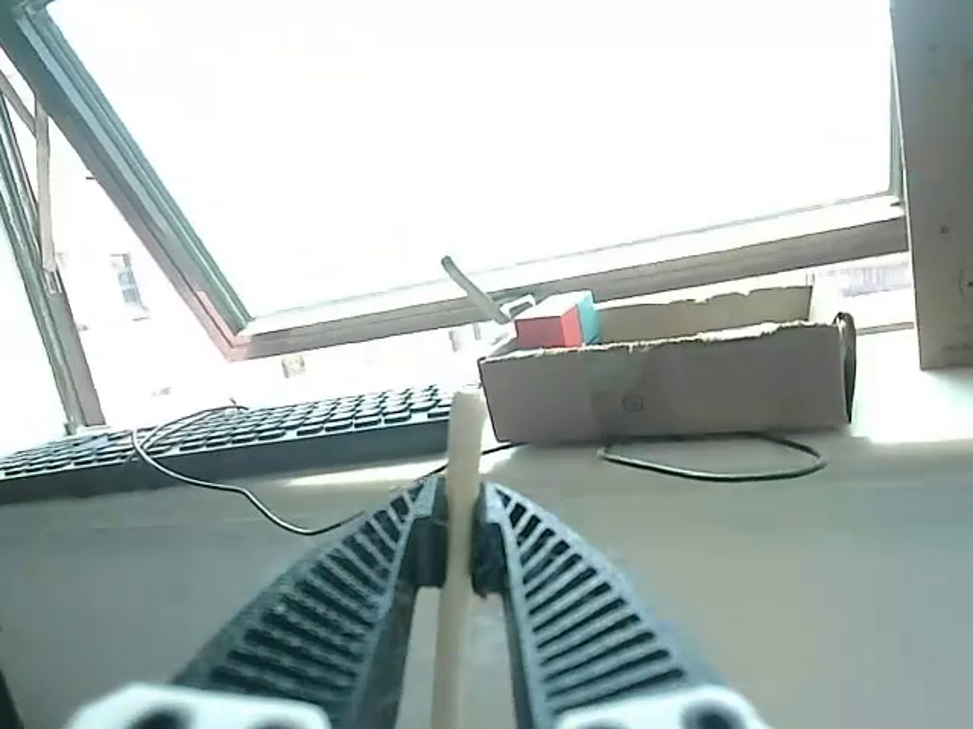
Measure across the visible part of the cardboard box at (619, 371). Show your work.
True size: about 17.5 cm
Opposite edges: (482, 381), (853, 354)
Apparent size = sqrt((853 - 482)^2 + (381 - 354)^2) = 372 px
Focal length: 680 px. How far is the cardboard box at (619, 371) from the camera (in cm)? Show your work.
Depth = focal length * true size / apparent size = 680 * 17.5 / 372 = 32.0 cm
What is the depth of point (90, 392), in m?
0.728
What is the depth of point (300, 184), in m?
0.768
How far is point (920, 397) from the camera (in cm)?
33.3
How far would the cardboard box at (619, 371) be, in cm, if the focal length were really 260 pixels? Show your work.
Depth = focal length * true size / apparent size = 260 * 17.5 / 372 = 12.2 cm
